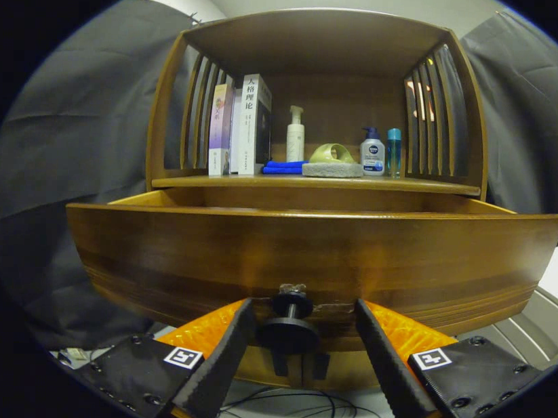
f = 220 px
How much further from the lens than the surface at (436,105) is the surface at (388,103), in mm? The surface at (388,103) is farther from the camera than the surface at (436,105) by 197mm.
The surface at (474,175) is less than 100mm from camera, true? Nope.
From where this photo was taken, how far away is the surface at (296,267), in mm? In this image, the depth of the surface at (296,267) is roughly 136mm.
I want to know how far the surface at (411,63) is from the camera. Measure in mm. The depth of the surface at (411,63) is 381mm.
Estimate how far the surface at (388,103) lies from the surface at (186,148) in the physical scene. Measure in mm. The distance of the surface at (186,148) from the surface at (388,103) is about 565mm.
